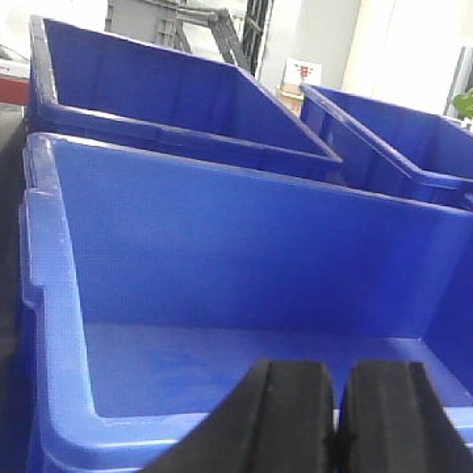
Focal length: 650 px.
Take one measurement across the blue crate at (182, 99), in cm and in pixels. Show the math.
Real span: about 34.9 cm
Edges: (32, 73), (296, 119)
Span in the image = sqrt((296 - 32)^2 + (119 - 73)^2) = 268 px
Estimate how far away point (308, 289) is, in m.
0.683
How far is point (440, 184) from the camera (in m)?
0.851
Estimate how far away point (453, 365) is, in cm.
72.6
